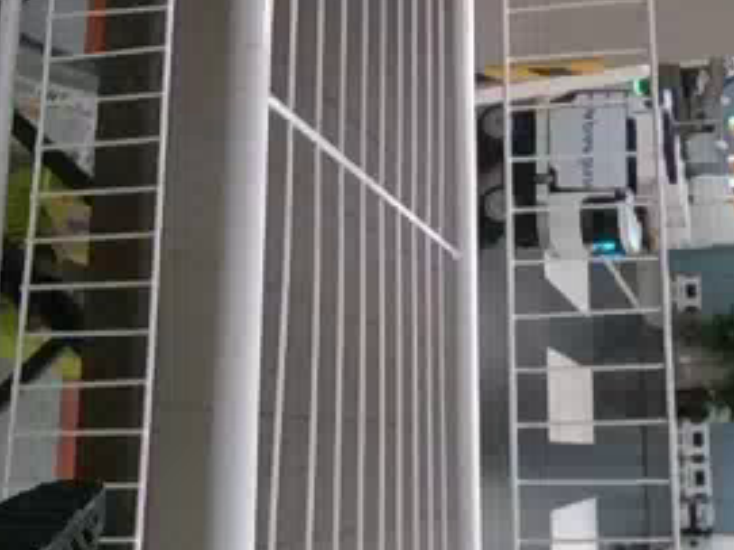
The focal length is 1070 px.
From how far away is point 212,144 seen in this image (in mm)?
613

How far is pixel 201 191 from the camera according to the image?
24.00 inches

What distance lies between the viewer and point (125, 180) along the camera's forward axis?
0.619m

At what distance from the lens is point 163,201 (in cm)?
60.3

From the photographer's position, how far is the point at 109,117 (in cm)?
63.0

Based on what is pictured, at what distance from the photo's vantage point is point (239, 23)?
304mm

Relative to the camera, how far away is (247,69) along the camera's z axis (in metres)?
0.302
